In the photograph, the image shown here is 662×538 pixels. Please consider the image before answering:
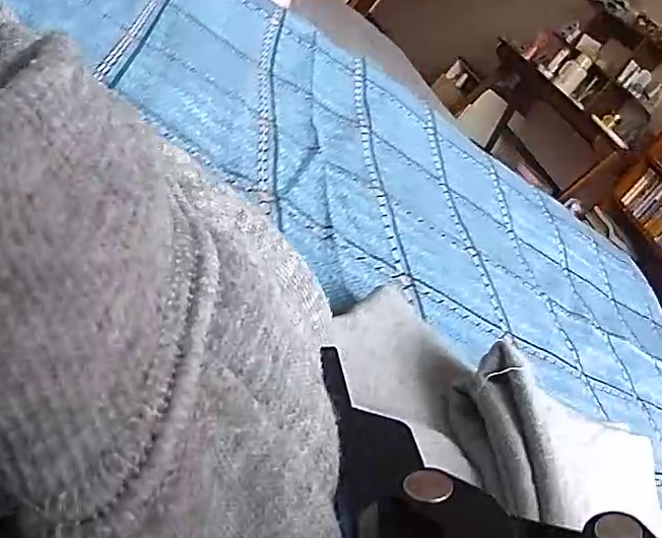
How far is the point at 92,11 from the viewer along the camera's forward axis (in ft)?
1.37

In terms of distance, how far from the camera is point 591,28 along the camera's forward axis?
3376mm

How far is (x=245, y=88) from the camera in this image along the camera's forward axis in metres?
0.53

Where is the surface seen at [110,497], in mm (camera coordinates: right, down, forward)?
(-23, 26, 62)

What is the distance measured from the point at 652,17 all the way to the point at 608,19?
0.957 ft

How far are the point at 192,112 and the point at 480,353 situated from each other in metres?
0.28

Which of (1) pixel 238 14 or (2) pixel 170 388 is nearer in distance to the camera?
(2) pixel 170 388

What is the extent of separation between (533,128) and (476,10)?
1277 mm

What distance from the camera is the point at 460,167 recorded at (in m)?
0.81

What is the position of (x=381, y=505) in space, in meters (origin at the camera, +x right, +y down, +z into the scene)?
(0.008, 0.033, 0.084)

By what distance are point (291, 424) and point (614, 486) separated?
339mm

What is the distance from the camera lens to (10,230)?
0.199 ft

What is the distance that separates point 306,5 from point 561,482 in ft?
7.35

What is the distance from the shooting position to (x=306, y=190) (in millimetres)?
458

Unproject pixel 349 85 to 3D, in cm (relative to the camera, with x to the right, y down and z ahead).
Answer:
(2.5, -21.8, 72.5)

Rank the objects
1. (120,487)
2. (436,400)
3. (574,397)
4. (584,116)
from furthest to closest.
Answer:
(584,116)
(574,397)
(436,400)
(120,487)

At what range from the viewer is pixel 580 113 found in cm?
295.8

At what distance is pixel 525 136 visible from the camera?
3.72 meters

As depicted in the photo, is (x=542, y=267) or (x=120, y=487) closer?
(x=120, y=487)

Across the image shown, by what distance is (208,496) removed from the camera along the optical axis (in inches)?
2.74

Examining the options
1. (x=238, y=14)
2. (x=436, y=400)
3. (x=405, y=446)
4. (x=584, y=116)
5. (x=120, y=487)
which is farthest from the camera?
(x=584, y=116)

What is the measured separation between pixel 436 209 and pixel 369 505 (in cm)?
59.1

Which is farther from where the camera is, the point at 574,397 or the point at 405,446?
the point at 574,397
